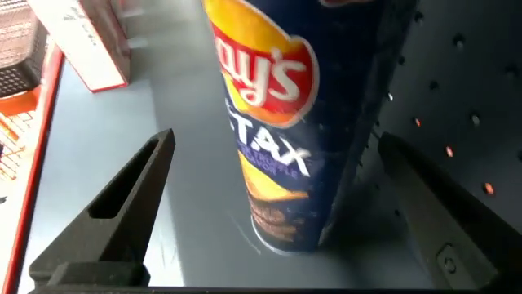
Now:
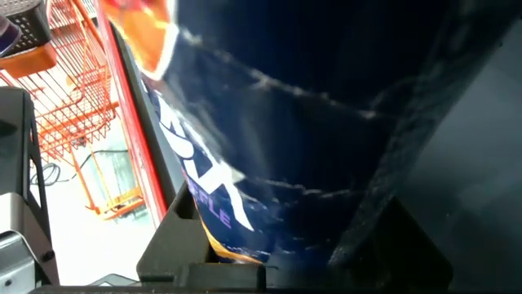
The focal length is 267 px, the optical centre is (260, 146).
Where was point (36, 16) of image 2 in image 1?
[26, 67]
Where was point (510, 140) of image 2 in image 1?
[340, 273]
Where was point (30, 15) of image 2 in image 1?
[20, 67]
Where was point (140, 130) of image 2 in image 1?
[24, 216]
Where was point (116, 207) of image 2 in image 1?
hidden
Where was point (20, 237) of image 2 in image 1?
out of view
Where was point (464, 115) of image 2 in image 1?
hidden
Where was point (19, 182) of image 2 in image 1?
out of view
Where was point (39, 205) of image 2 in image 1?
out of view
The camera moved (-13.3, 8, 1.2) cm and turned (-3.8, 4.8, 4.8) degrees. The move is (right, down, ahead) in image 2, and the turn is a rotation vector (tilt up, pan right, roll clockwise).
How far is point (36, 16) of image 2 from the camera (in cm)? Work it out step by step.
Match in image 1: (26, 67)
Lens distortion: small
Without the rotation = (26, 67) rotated by (3.8, -4.8, -4.8) degrees = (-30, 63)
Disparity in x = -30 − 36 = -66 px
Pixels from centre = -30 − 260 = -290 px
Depth = (focal length × move right − pixels from centre × move ahead) ÷ disparity = (267 × (-13.3) − (-290) × 1.2) ÷ (-66) = (-3551.1 − (-348)) ÷ (-66) = -3203.1 ÷ (-66) = 48.5 cm
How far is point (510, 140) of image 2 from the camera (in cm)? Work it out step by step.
Match in image 1: (340, 273)
Lens distortion: small
Without the rotation = (340, 273) rotated by (3.8, -4.8, -4.8) degrees = (323, 244)
Disparity in x = 323 − 510 = -187 px
Pixels from centre = 323 − 260 = 63 px
Depth = (focal length × move right − pixels from centre × move ahead) ÷ disparity = (267 × (-13.3) − 63 × 1.2) ÷ (-187) = (-3551.1 − 75.6) ÷ (-187) = -3626.7 ÷ (-187) = 19.4 cm
